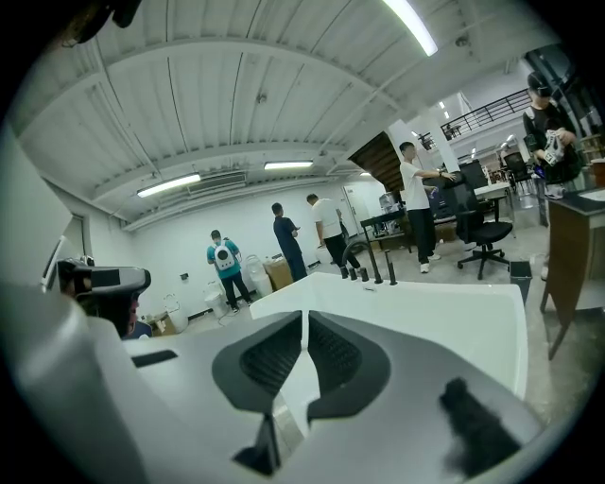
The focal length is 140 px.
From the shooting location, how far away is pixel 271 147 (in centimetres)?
242.1

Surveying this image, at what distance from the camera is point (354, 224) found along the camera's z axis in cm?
537.0

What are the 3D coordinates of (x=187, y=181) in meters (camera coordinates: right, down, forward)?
(-2.081, -1.079, 2.001)

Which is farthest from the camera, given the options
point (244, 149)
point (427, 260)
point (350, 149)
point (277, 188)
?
point (277, 188)

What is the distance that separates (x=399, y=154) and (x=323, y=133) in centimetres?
173.3

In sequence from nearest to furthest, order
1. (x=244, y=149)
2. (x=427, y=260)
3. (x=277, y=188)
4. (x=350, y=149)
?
(x=427, y=260) < (x=244, y=149) < (x=350, y=149) < (x=277, y=188)

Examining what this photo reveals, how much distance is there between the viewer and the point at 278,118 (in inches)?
74.47

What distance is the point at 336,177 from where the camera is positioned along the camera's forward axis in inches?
185.14

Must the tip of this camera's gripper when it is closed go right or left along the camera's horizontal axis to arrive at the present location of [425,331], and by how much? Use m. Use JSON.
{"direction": "right", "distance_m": 0.616}

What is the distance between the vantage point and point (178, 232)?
9.249 feet

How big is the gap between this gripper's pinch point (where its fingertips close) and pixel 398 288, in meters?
0.774

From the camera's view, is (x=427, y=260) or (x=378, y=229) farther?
(x=378, y=229)

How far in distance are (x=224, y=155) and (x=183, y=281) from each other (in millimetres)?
2935

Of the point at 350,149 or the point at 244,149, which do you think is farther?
the point at 350,149

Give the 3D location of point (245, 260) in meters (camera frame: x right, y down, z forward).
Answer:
(-1.539, 0.473, 3.497)

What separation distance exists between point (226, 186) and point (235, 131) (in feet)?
4.613

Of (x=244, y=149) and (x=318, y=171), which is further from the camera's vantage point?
(x=318, y=171)

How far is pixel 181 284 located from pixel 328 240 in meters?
3.498

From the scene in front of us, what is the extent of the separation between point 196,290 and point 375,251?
4557 millimetres

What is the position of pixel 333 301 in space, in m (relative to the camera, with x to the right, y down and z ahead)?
(0.247, 0.525, 1.208)

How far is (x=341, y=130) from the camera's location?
2.695 meters

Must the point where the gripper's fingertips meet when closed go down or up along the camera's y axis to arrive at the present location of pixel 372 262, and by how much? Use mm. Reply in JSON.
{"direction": "down", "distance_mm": 64}

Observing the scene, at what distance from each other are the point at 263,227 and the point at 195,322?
113.10 inches

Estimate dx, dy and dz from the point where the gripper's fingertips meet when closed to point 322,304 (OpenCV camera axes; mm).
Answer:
(178, 566, 1232)

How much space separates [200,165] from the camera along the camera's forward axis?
221.9 centimetres

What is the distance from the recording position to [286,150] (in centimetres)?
260.1

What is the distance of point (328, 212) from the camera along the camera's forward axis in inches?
90.57
